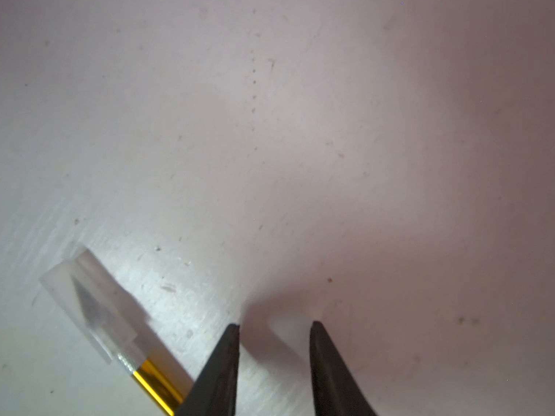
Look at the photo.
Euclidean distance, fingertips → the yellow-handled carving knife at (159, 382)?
0.054 metres
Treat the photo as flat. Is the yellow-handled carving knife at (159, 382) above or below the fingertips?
below
